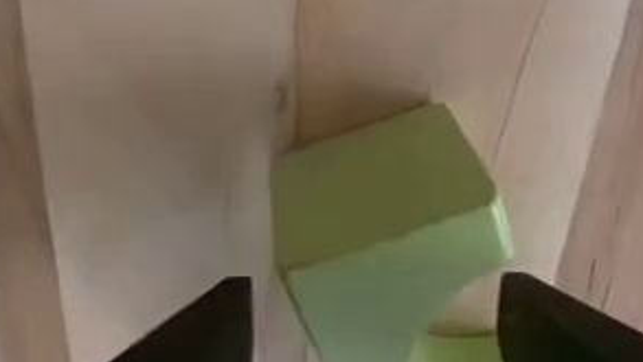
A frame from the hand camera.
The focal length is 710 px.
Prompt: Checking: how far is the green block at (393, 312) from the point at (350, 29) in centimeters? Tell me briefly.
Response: I get 4 cm.

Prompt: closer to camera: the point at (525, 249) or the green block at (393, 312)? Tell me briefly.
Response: The closer one is the green block at (393, 312).

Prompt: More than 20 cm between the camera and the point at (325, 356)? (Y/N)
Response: N.

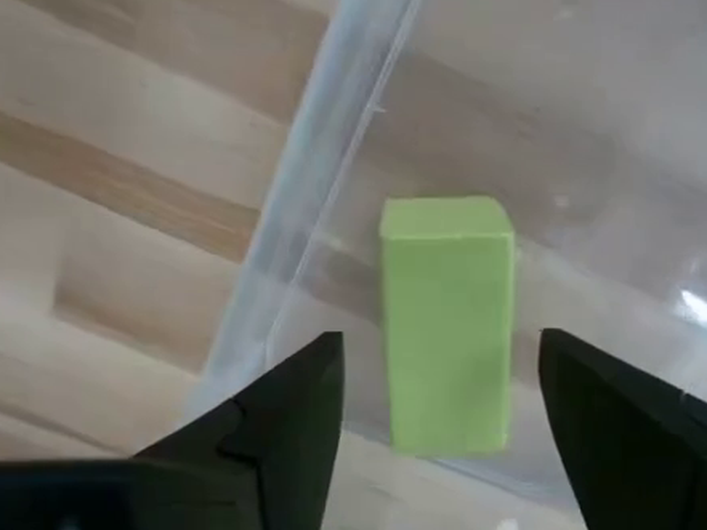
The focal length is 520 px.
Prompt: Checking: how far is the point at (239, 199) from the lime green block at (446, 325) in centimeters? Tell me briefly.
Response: I get 7 cm.

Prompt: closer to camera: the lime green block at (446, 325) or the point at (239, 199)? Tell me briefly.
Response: The closer one is the lime green block at (446, 325).

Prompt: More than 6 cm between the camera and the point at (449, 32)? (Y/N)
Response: Y.

